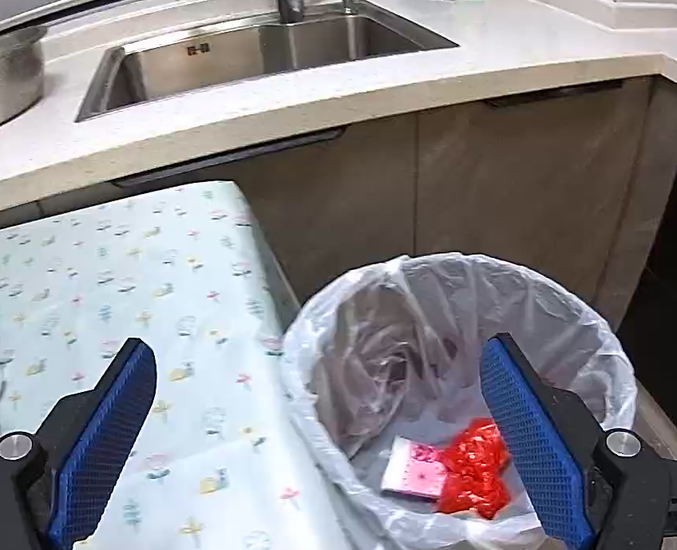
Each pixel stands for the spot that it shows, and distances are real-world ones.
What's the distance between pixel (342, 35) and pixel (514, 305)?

approximately 75.1 cm

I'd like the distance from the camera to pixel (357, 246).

approximately 74.7 cm

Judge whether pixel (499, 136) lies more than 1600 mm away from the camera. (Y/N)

N

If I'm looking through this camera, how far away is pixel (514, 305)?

approximately 42.7 cm

